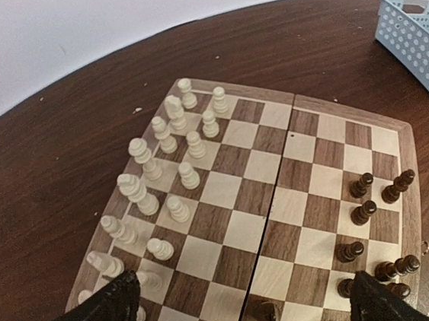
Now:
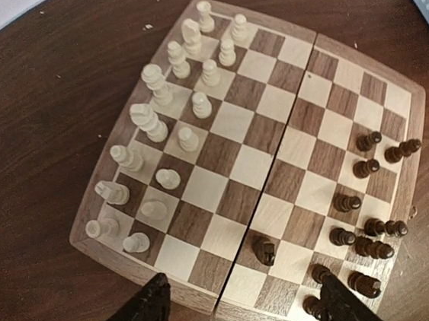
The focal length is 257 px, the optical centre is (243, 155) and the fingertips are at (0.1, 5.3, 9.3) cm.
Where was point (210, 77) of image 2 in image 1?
[195, 148]
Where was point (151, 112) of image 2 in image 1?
[138, 182]
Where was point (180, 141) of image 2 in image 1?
[170, 212]
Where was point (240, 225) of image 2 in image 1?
[239, 291]
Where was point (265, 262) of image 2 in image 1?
out of view
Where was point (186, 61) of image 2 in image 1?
[171, 136]
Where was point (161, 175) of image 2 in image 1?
[151, 243]
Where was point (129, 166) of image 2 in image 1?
[122, 238]
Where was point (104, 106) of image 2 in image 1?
[99, 186]
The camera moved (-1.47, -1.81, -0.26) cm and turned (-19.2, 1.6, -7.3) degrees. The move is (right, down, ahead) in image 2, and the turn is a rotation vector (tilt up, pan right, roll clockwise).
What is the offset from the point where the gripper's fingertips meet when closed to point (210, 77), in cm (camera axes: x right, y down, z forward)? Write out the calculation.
In image 1: (195, 148)
Lens distortion: too large to triangulate
Depth ≈ 21.5 cm
Right of the camera ≈ -2.8 cm
Down from the camera ≈ -6.9 cm
Offset = (right, down, depth) - fingertips = (-2.8, -6.9, 21.5) - (0.1, 5.3, 9.3) = (-2.9, -12.2, 12.2) cm
Between the fingers? no
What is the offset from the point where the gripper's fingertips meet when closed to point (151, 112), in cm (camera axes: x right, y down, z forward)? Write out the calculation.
In image 1: (138, 182)
Lens distortion: too large to triangulate
Depth ≈ 17.0 cm
Right of the camera ≈ -6.4 cm
Down from the camera ≈ -3.1 cm
Offset = (right, down, depth) - fingertips = (-6.4, -3.1, 17.0) - (0.1, 5.3, 9.3) = (-6.5, -8.4, 7.7) cm
Between the fingers? no
